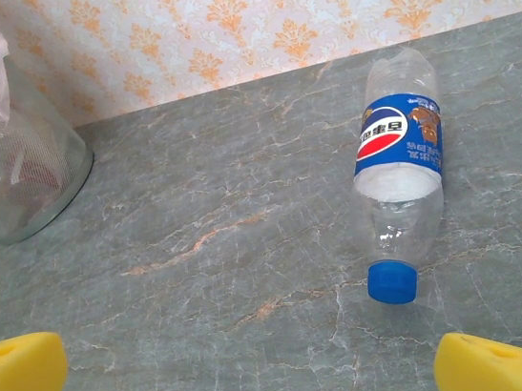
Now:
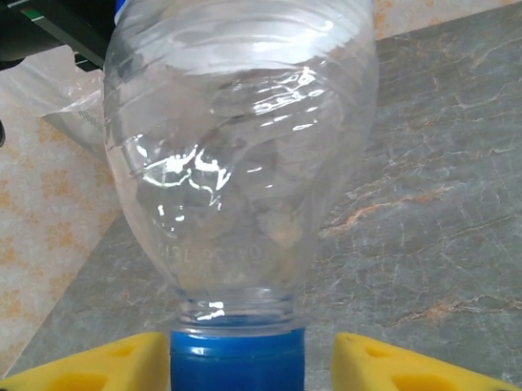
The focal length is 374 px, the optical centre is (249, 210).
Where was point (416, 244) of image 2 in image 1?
[247, 259]
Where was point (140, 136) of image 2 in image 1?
moved
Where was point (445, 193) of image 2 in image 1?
[267, 214]
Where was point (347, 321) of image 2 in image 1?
[197, 334]
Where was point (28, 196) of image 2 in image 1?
out of view
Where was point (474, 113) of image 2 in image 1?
[285, 149]
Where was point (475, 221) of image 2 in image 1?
[288, 234]
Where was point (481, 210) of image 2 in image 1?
[291, 225]
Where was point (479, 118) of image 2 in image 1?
[288, 154]
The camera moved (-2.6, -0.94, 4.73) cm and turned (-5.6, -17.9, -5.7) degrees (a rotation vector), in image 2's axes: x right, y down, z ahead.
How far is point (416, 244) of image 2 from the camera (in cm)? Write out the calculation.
In image 1: (247, 259)
Lens distortion: small
Without the rotation = (247, 259) rotated by (5.6, 17.9, 5.7) degrees = (364, 229)
Disparity in x = 364 − 416 = -52 px
Pixels from centre = 364 − 249 = 115 px
Depth = (focal length × move right − pixels from centre × move ahead) / disparity = (374 × (-2.6) − 115 × 4.73) / (-52) = (-972.4 − 543.95) / (-52) = -1516.35 / (-52) = 29.2 cm
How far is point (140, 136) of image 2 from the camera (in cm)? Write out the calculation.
In image 1: it moved, so can't triangulate
Depth ≈ 8.7 cm
